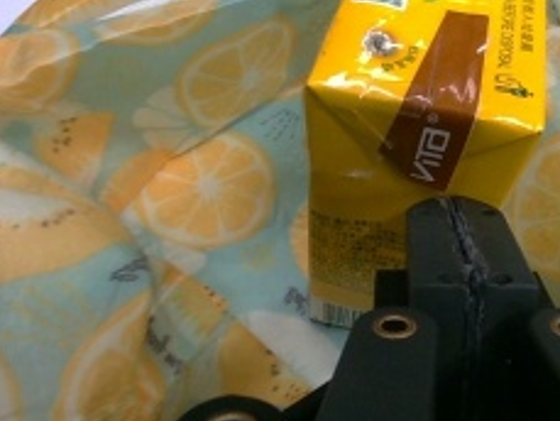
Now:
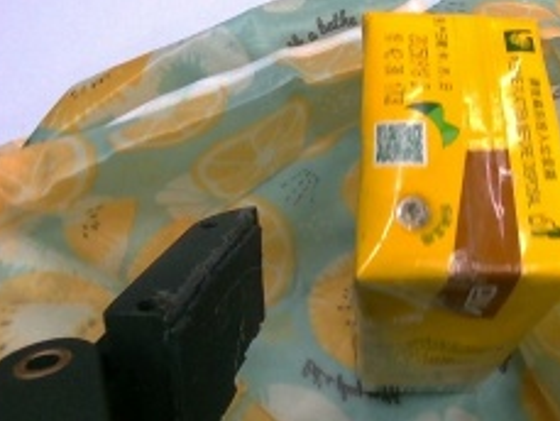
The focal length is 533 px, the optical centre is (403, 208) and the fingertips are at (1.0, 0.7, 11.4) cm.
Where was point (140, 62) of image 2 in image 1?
out of view
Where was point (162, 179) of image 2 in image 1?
[144, 91]
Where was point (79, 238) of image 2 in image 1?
[49, 153]
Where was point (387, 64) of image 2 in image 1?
out of view
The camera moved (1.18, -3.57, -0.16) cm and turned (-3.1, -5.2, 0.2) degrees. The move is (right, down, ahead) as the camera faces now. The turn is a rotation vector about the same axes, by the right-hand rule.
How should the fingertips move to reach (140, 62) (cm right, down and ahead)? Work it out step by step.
Same point in image 1: out of view, so can't triangulate
Depth ~ 16.5 cm
Right of the camera = (x - centre x) * depth / focal length = (140 - 403) * 16.5 / 533 = -8.1 cm
Down from the camera = (y - centre y) * depth / focal length = (62 - 208) * 16.5 / 533 = -4.5 cm
Offset = (right, down, depth) - fingertips = (-8.1, -4.5, 16.5) - (1.0, 0.7, 11.4) = (-9.1, -5.2, 5.1) cm
Between the fingers? no
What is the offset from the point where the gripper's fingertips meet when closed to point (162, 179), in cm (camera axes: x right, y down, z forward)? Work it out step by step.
Same point in image 1: (144, 91)
Lens distortion: small
Without the rotation = (144, 91) rotated by (3.1, 5.2, -0.2) degrees = (198, 66)
Shift in y = 66 - 179 = -113 px
Pixels from centre = 66 - 208 = -142 px
Depth = (focal length * move down - pixels from centre * move ahead) / shift = (533 * (-3.57) - (-142) * (-0.16)) / (-113) = (-1902.81 - 22.72) / (-113) = -1925.53 / (-113) = 17.0 cm
Right of the camera = (x - centre x) * depth / focal length = (162 - 403) * 17.0 / 533 = -7.7 cm
Down from the camera = (y - centre y) * depth / focal length = (179 - 208) * 17.0 / 533 = -0.9 cm
Offset = (right, down, depth) - fingertips = (-7.7, -0.9, 17.0) - (1.0, 0.7, 11.4) = (-8.7, -1.6, 5.6) cm
Between the fingers? no
